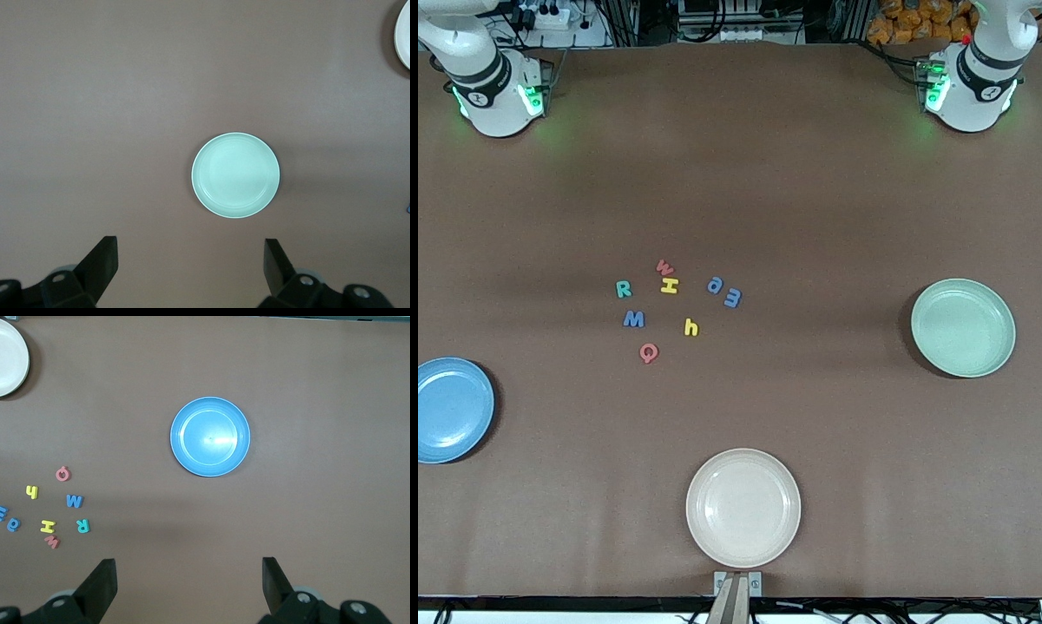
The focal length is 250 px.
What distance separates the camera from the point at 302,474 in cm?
63.8

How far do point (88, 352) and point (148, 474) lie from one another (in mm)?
353

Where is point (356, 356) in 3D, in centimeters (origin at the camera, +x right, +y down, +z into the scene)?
(38.6, -29.3, 63.0)

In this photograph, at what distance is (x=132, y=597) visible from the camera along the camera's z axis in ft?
2.136

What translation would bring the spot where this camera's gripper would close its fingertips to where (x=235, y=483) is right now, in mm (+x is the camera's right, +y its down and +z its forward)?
(86, -27, 477)

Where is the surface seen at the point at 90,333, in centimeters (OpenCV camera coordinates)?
(-30.1, -35.9, 63.8)

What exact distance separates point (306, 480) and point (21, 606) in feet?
2.701

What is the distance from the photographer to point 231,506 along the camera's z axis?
64.2 centimetres

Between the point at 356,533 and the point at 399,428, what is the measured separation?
29.1 cm

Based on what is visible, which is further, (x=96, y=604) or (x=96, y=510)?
(x=96, y=510)

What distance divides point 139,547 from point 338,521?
525mm

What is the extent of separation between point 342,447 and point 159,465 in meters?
0.475

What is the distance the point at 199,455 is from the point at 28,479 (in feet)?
1.496

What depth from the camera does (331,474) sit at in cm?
63.7

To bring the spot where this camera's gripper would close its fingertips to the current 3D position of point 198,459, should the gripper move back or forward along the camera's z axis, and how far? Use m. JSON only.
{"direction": "forward", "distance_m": 0.472}

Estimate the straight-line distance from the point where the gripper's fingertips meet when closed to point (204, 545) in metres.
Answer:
0.499

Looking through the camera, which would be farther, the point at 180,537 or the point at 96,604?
the point at 180,537

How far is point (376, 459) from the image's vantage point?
63.5 cm

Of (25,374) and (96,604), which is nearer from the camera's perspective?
(96,604)

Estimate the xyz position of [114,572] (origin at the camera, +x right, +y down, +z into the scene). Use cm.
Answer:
(-5.6, 6.3, 15.2)

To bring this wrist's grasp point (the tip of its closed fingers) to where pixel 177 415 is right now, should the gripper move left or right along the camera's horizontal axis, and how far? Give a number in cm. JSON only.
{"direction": "left", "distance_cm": 6.1}

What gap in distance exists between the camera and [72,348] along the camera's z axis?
64.0cm

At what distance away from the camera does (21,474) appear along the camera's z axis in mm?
647

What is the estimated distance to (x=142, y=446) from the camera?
642 mm

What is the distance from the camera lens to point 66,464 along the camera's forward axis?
64.5cm
